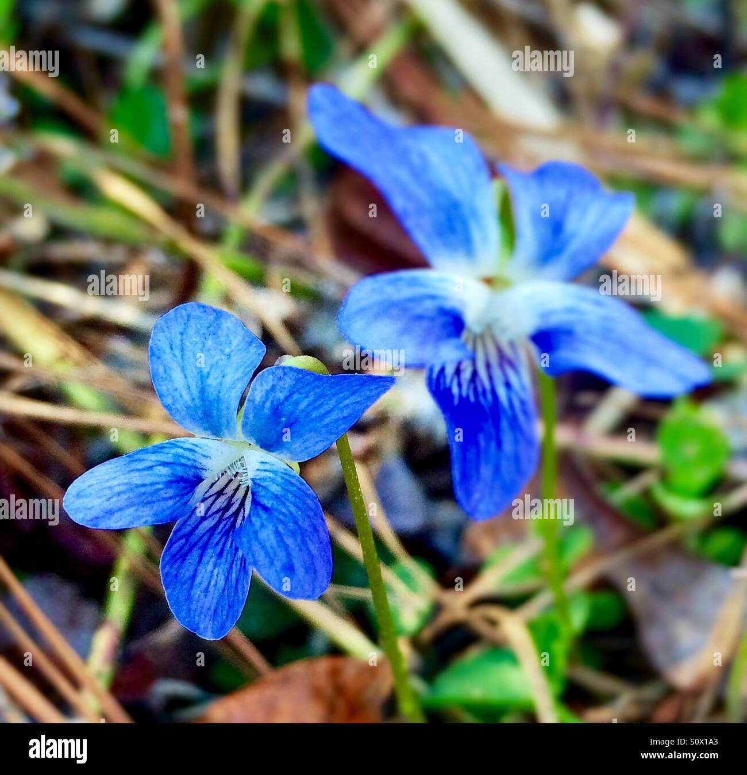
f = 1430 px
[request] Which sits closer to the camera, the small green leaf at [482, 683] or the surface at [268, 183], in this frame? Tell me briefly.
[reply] The closer one is the small green leaf at [482, 683].
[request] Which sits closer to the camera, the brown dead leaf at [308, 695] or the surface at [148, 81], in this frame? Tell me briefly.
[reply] The closer one is the brown dead leaf at [308, 695].
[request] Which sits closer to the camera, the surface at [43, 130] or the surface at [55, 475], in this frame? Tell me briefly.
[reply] The closer one is the surface at [55, 475].
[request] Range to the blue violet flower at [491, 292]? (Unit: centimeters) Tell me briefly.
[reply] Its depth is about 10.6 cm.
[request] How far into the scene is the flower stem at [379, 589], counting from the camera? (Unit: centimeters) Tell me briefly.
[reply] The flower stem at [379, 589] sits about 9.8 cm away.
